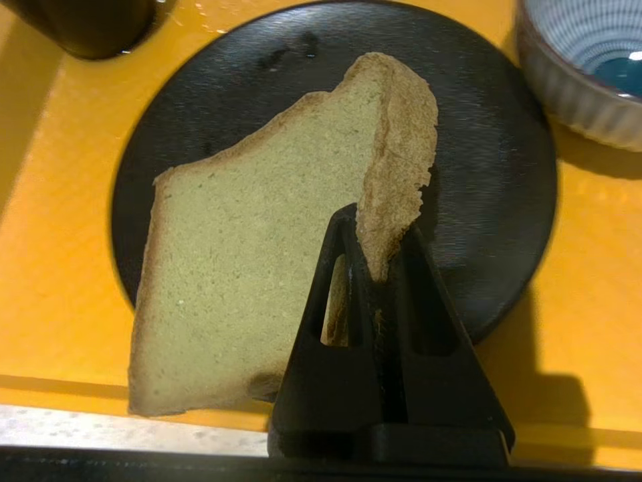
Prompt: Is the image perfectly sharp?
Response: No, it's slightly soft and grainy.

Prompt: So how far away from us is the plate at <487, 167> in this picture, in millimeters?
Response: 174

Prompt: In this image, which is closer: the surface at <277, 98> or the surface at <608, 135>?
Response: surface at <608, 135>

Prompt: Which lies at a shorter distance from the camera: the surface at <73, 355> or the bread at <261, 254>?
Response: bread at <261, 254>

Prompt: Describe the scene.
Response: A black gripper is holding a slice of bread by its crust over a round, dark plate. The plate sits on a yellow-orange surface, with part of a striped bowl at the upper right and a dark object at the upper left.

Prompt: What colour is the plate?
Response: The plate is black.

